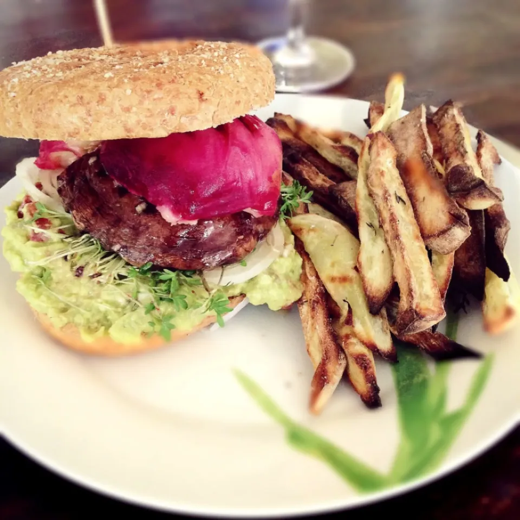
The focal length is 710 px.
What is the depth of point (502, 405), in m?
0.239
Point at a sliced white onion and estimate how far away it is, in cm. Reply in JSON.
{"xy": [250, 261], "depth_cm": 28.7}
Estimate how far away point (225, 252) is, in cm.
27.5
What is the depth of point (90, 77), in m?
0.249
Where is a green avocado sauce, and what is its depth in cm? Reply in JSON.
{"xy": [125, 287], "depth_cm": 27.7}
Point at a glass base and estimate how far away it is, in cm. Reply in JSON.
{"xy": [312, 70], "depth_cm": 47.3}
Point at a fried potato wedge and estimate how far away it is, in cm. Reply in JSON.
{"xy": [403, 242], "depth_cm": 24.8}
